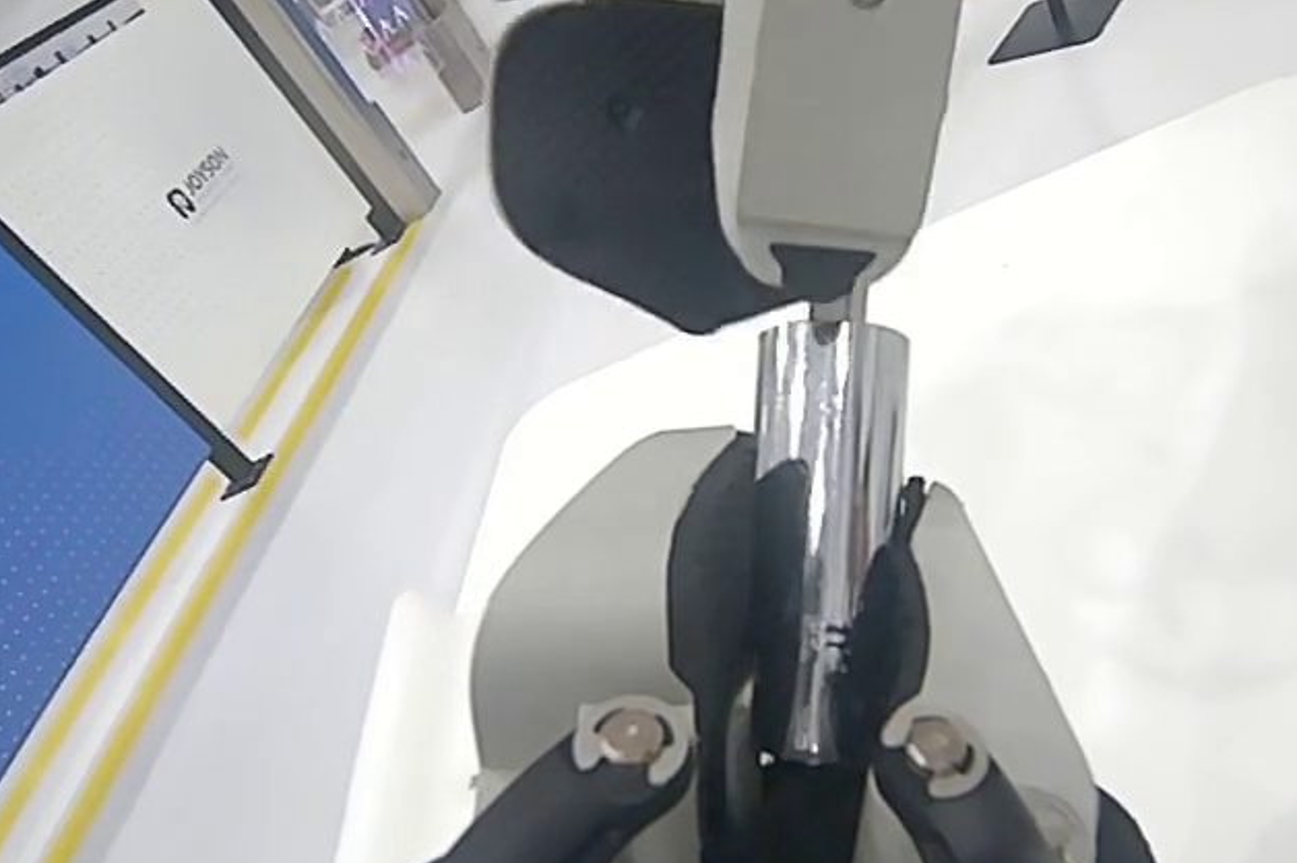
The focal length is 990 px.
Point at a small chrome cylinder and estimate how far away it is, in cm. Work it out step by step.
Position in the image: (829, 376)
Opposite edges: (816, 762), (835, 317)
Size in pixels = sqrt((835 - 816)**2 + (762 - 317)**2) = 445 px
True size ~ 5.1 cm
Distance from the camera = focal length * true size / size in pixels = 990 * 5.1 / 445 = 11.3 cm
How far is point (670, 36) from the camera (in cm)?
11.5
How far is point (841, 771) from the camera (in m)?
0.106
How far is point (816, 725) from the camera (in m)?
0.107
